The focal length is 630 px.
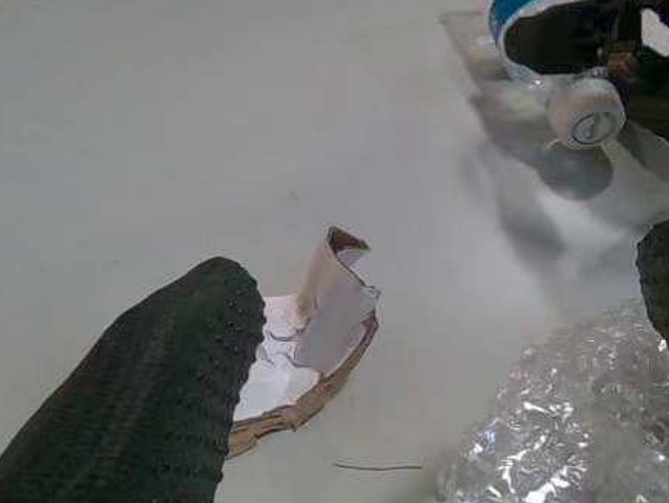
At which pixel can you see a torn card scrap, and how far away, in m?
[309, 351], 0.198 m

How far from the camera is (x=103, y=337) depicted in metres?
0.079

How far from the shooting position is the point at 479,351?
0.681 ft

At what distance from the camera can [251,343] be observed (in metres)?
0.101

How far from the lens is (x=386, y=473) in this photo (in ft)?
0.590

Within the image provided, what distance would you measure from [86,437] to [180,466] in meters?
0.013

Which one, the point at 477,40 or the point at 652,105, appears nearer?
the point at 652,105

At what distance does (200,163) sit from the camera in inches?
11.73

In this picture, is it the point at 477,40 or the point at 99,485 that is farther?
the point at 477,40

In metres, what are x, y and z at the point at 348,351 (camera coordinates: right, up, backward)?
(0.005, -0.030, -0.188)

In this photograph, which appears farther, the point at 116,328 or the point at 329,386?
the point at 329,386

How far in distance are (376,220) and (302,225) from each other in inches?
1.20

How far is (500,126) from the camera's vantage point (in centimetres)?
30.0

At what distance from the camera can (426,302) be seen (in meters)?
0.225

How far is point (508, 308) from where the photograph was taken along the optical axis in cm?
21.9

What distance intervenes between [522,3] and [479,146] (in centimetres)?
7.2

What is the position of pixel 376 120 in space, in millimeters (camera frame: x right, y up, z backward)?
(21, 66, -312)

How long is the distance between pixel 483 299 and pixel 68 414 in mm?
176
